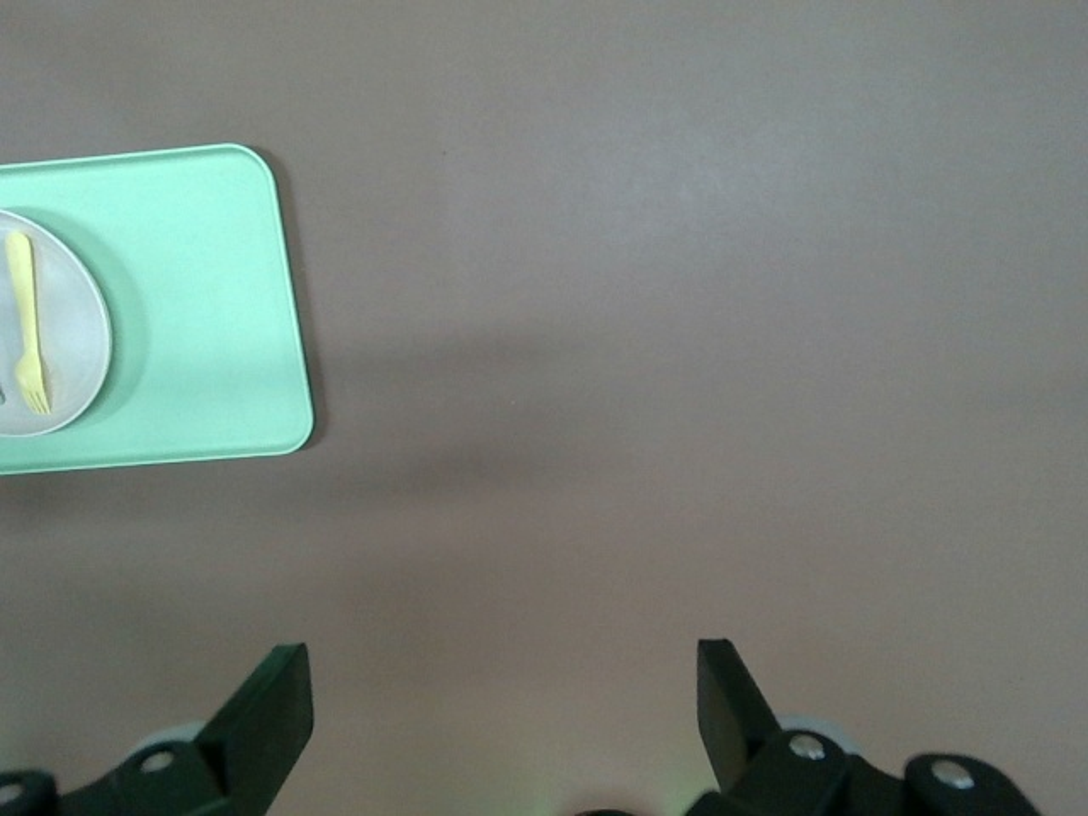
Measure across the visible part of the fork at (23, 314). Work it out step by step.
Physical size ~ 15.7 cm
Edges: (14, 231), (35, 412)
Apparent size = sqrt((35 - 14)**2 + (412 - 231)**2) = 182 px
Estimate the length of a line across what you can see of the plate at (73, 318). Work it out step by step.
Physical size ~ 17.0 cm
Edges: (56, 237), (56, 429)
Apparent size = 429 - 237 = 192 px
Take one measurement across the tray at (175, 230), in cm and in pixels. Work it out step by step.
Physical size ~ 26.9 cm
Edges: (135, 154), (157, 461)
Apparent size = sqrt((157 - 135)**2 + (461 - 154)**2) = 308 px
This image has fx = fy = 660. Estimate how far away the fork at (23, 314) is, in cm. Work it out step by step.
Distance = focal length * physical size / apparent size = 660 * 15.7 / 182 = 56.9 cm
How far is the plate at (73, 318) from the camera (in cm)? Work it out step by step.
Distance = focal length * physical size / apparent size = 660 * 17.0 / 192 = 58.4 cm
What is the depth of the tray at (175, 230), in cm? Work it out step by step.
Distance = focal length * physical size / apparent size = 660 * 26.9 / 308 = 57.6 cm
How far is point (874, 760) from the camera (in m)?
0.656
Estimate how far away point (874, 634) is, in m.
0.624
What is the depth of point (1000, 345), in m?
0.556
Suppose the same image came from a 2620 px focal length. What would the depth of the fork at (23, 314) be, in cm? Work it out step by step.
Distance = focal length * physical size / apparent size = 2620 * 15.7 / 182 = 226.0 cm
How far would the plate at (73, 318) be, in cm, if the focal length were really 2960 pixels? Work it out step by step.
Distance = focal length * physical size / apparent size = 2960 * 17.0 / 192 = 262.1 cm
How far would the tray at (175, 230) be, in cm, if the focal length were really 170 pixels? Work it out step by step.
Distance = focal length * physical size / apparent size = 170 * 26.9 / 308 = 14.8 cm
